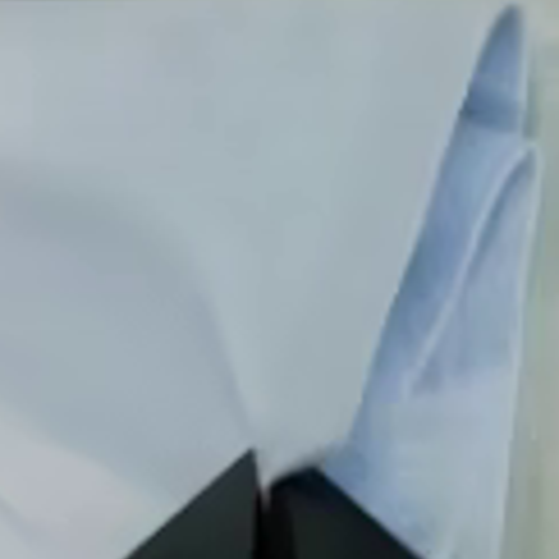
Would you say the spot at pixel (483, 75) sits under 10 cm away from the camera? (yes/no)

No.

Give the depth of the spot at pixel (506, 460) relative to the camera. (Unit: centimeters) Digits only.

23.4

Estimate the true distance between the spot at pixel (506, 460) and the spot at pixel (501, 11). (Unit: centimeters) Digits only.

9.7

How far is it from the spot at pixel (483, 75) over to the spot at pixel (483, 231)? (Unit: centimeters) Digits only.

3.1

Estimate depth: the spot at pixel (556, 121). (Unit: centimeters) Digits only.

20.8

